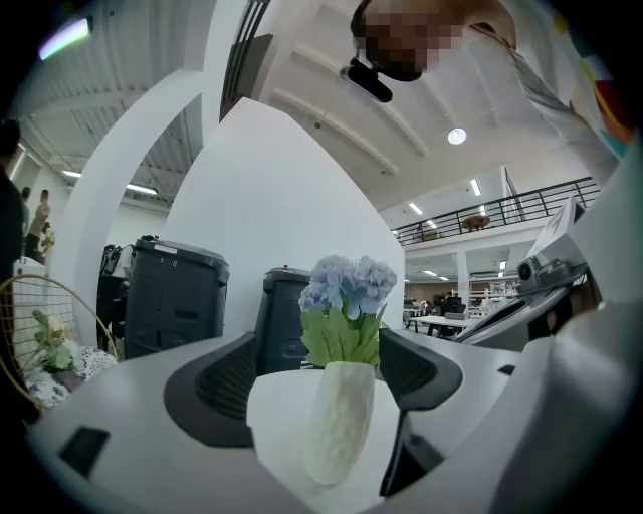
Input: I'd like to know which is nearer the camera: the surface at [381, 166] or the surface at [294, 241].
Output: the surface at [294, 241]
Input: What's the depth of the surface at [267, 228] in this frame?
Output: ~1.66 m
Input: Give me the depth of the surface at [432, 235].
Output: ~4.66 m
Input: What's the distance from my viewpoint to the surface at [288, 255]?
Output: ~1.76 m
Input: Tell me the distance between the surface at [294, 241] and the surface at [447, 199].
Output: ~6.64 m
